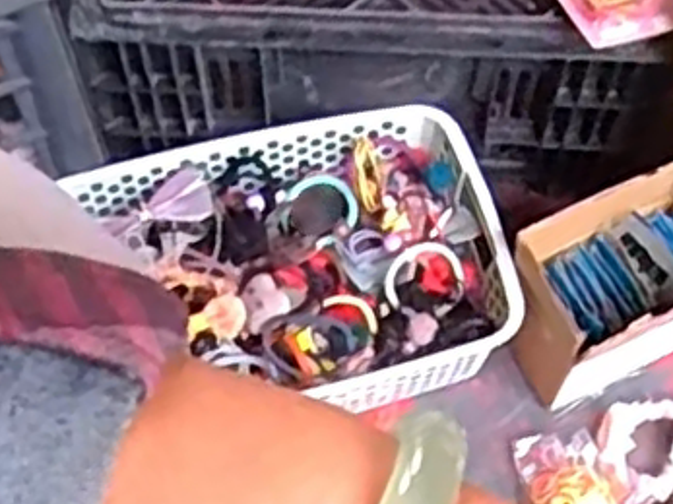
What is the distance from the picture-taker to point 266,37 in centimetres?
71.9

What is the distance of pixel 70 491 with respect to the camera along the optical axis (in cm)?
20.0

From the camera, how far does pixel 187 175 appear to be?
77.9cm

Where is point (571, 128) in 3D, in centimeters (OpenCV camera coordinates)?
(16.8, -8.8, 79.0)

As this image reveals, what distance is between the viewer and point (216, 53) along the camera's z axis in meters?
0.737

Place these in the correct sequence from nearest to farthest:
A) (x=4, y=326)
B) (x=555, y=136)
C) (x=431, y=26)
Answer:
1. (x=4, y=326)
2. (x=431, y=26)
3. (x=555, y=136)

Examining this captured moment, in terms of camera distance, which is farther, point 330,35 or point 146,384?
point 330,35

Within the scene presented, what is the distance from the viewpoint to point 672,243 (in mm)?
750

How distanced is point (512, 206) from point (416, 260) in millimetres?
145

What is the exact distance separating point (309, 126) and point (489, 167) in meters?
0.150

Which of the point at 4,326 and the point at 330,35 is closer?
the point at 4,326

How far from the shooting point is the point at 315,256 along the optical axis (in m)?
0.748

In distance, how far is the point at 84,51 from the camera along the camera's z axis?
0.730 m

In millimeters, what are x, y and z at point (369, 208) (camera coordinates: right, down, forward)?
(24, -31, 789)

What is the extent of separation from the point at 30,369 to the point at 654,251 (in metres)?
0.604

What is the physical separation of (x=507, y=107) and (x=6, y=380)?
0.632 metres

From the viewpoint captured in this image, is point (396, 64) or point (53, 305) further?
point (396, 64)

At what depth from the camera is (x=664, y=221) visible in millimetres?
760

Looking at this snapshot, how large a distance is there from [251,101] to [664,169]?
0.966 ft

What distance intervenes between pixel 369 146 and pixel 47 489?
0.620 meters

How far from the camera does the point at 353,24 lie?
0.723 m

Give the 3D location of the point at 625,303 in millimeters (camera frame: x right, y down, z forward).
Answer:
(192, 34, 730)

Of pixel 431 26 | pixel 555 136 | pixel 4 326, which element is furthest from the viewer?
pixel 555 136
